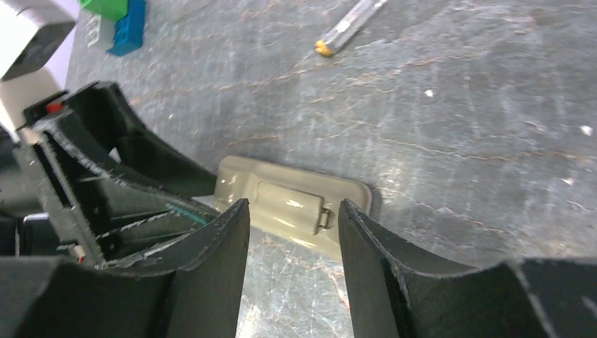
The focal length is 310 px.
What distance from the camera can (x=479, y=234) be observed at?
15.7 centimetres

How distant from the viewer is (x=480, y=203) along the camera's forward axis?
0.16m

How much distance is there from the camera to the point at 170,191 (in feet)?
0.66

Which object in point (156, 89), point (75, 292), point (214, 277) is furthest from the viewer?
point (156, 89)

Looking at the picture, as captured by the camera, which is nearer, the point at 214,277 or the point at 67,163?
the point at 214,277

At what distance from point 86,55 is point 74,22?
39.5cm

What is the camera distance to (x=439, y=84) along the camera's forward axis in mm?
174

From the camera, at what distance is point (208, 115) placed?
0.973 ft

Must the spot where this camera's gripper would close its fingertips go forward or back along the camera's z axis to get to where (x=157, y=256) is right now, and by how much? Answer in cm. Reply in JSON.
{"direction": "back", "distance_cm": 6.9}

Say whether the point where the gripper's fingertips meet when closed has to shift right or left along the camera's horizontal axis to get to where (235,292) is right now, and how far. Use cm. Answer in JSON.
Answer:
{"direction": "left", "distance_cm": 2.1}

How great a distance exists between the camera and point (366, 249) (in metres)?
0.09

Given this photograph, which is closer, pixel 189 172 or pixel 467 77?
pixel 467 77

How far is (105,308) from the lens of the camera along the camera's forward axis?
42 millimetres

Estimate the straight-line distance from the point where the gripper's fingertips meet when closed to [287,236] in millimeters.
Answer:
64

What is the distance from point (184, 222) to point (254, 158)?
7.8 cm

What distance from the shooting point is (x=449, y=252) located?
164mm

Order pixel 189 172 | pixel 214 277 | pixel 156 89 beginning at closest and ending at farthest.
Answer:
1. pixel 214 277
2. pixel 189 172
3. pixel 156 89

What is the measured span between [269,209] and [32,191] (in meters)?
0.15

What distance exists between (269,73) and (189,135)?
116 millimetres

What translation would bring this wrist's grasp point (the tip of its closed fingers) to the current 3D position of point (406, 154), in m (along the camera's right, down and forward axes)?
(0.067, -0.026, 0.033)

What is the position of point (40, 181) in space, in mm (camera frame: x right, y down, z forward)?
(-148, 7, 174)

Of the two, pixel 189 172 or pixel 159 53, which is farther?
pixel 159 53

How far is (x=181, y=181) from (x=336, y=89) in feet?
0.49

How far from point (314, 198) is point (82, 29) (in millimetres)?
560

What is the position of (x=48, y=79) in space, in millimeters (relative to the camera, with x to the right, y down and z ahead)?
(-157, -57, 190)

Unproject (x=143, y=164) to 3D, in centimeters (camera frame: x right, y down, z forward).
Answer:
(-12.5, -0.5, 24.7)

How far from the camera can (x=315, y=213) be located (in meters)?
0.19
